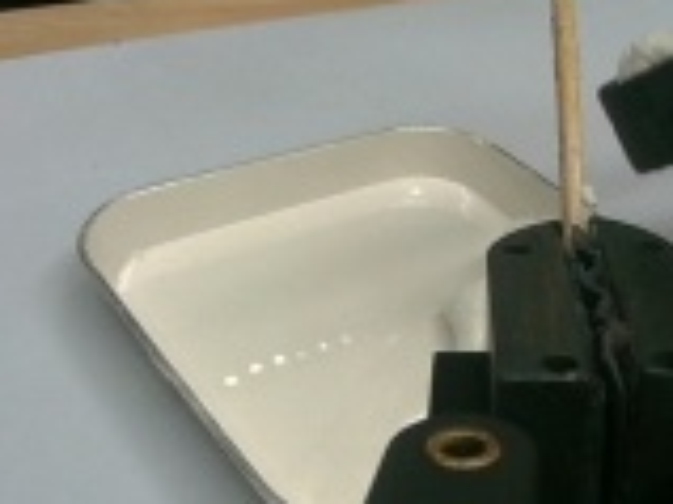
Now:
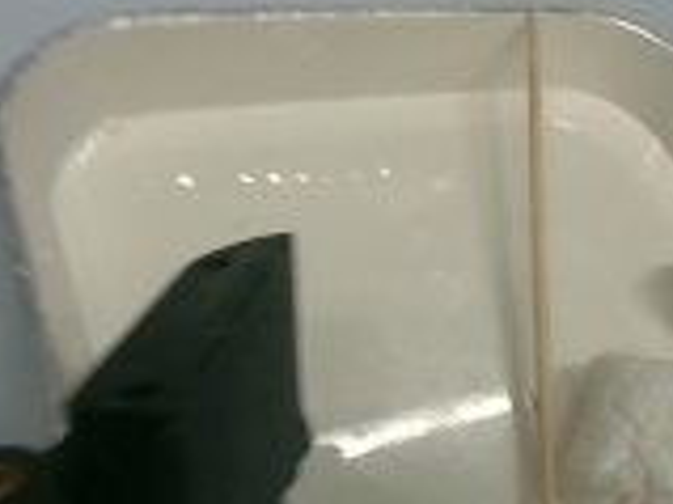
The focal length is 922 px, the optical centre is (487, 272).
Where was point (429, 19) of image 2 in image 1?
[306, 154]
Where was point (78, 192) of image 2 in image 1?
[132, 289]
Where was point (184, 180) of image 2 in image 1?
[188, 272]
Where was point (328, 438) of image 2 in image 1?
[304, 370]
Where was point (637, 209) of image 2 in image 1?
[465, 229]
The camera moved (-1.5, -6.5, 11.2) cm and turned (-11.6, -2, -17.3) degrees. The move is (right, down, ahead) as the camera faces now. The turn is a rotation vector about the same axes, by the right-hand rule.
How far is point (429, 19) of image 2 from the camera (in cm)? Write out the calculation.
In image 1: (306, 154)
Lens distortion: small
Corrected for the turn = (306, 154) rotated by (11.6, 2, 17.3) degrees = (404, -87)
Parallax in y = -87 - 19 = -106 px
Pixels from centre = -87 - 272 = -359 px
Depth = (focal length · move down - pixels from centre · move ahead) / parallax = (922 · (-6.5) - (-359) · 11.2) / (-106) = (-5993 - (-4020.8)) / (-106) = -1972.2 / (-106) = 18.6 cm
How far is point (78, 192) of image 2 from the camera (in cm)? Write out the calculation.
In image 1: (132, 289)
Lens distortion: small
Corrected for the turn = (132, 289) rotated by (11.6, 2, 17.3) degrees = (198, 0)
Parallax in y = 0 - 192 = -192 px
Pixels from centre = 0 - 272 = -272 px
Depth = (focal length · move down - pixels from centre · move ahead) / parallax = (922 · (-6.5) - (-272) · 11.2) / (-192) = (-5993 - (-3046.4)) / (-192) = -2946.6 / (-192) = 15.3 cm
